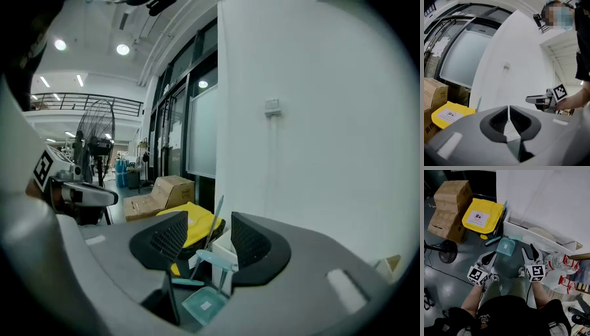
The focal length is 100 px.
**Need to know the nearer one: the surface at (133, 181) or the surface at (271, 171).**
the surface at (271, 171)

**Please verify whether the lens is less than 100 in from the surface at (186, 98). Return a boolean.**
true

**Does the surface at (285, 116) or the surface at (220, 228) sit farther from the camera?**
the surface at (220, 228)

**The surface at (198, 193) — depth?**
about 63.0 in

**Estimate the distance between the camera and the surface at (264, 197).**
about 18.6 in

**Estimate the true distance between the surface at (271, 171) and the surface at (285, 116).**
about 11.2 in

